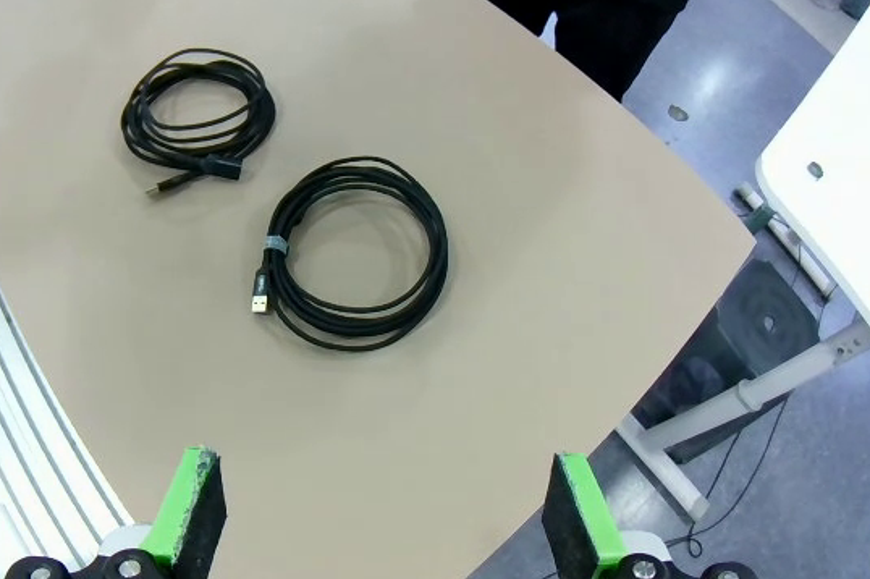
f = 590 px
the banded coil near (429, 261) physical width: 142 millimeters
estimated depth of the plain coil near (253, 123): 505 millimeters
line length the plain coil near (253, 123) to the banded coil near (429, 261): 206 millimeters
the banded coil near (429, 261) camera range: 448 millimeters
